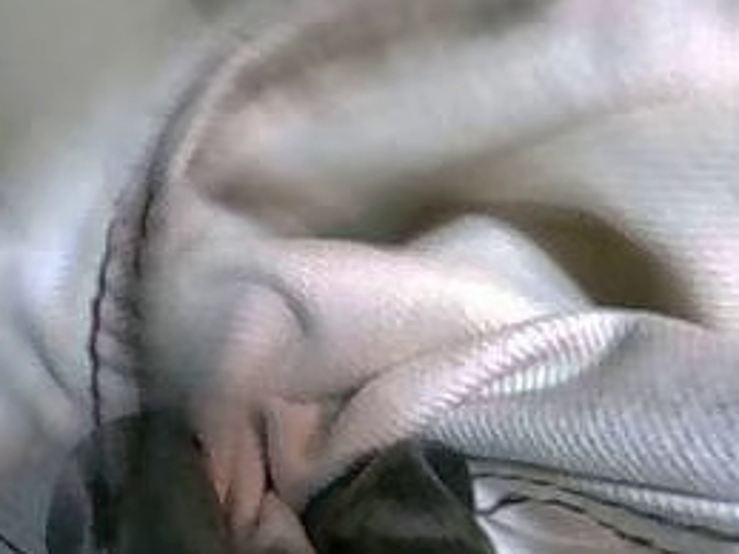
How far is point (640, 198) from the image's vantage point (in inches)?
3.88

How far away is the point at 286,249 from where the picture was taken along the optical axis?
96 mm

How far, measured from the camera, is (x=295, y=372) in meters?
0.09

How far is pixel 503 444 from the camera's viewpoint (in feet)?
0.29

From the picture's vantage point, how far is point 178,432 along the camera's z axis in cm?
8.7

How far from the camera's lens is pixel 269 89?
0.10 m

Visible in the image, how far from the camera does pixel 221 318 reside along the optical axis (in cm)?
9.5

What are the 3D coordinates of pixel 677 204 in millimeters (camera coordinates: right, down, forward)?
(24, -5, 98)

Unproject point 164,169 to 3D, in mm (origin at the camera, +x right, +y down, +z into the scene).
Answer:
(-17, -9, 98)

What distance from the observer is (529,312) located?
0.09 meters

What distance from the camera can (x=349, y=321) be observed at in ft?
0.31

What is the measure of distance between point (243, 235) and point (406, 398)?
20 mm

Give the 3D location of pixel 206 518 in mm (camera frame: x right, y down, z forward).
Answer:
(-11, 17, 78)

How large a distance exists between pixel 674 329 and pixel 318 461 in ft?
0.09
